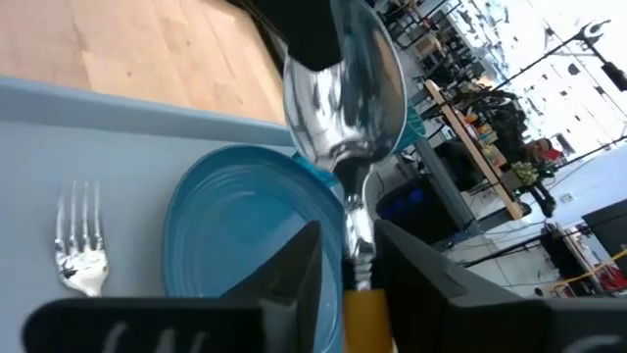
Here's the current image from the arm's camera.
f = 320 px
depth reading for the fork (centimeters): 19
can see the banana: false
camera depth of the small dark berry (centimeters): no small dark berry in this image
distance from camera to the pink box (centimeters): pink box not visible
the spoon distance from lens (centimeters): 11
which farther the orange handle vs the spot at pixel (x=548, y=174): spot at pixel (x=548, y=174)
